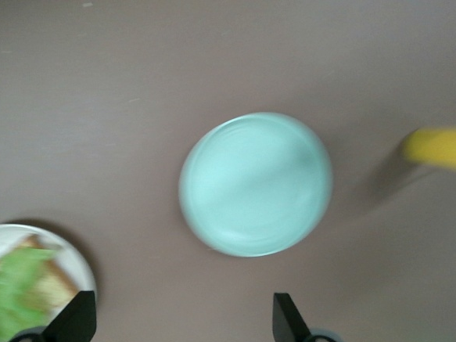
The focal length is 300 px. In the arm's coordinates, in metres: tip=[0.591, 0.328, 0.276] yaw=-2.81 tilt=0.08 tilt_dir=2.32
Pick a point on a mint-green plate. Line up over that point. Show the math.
Mint-green plate: at (256, 178)
Where the gripper would land: (191, 196)
Error right in the image ≈ 0.094 m
Error up in the image ≈ 0.022 m
Image right, in the arm's axes = (cos(yaw), sin(yaw)) = (cos(-2.81), sin(-2.81)) = (-0.946, -0.326)
Image up, in the arm's axes = (-sin(yaw), cos(yaw)) = (0.326, -0.946)
Move = error right * image right + error up * image up = 0.094 * (-0.946, -0.326) + 0.022 * (0.326, -0.946) = (-0.082, -0.051) m
New position = tip + move = (0.591, 0.328) + (-0.082, -0.051) = (0.509, 0.277) m
Length of the move = sqrt((-0.082)^2 + (-0.051)^2) = 0.097 m
Lined up already (within 0.02 m)? 0.097 >= 0.02, so no
